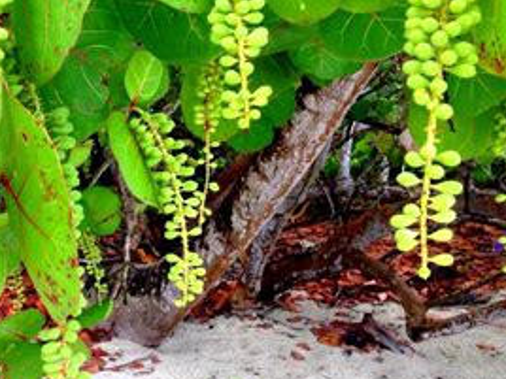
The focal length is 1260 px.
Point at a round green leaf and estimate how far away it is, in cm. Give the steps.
Pixel: (40, 212)
Opposite edges: (14, 98), (65, 317)
Apparent size = sqrt((65 - 14)**2 + (317 - 98)**2) = 225 px
True size ~ 14.8 cm
Depth = focal length * true size / apparent size = 1260 * 14.8 / 225 = 82.9 cm
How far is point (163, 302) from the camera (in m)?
2.23
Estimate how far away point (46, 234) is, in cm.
83.4
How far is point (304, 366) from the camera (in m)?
2.31
